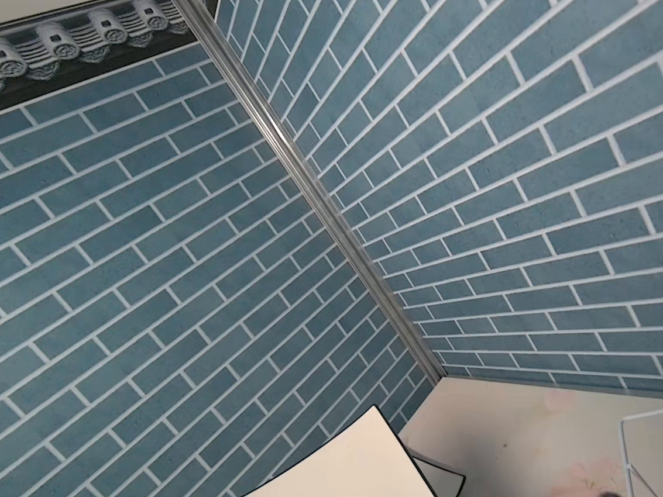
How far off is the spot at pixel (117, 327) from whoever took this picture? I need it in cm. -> approximately 70.6 centimeters
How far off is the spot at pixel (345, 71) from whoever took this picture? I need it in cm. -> approximately 65.2 centimeters
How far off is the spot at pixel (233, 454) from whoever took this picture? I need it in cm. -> approximately 72.8 centimeters
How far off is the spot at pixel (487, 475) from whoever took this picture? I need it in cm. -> approximately 55.0 centimeters
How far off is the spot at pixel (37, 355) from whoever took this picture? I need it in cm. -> approximately 65.9 centimeters
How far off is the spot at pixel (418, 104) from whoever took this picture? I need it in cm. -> approximately 57.0 centimeters
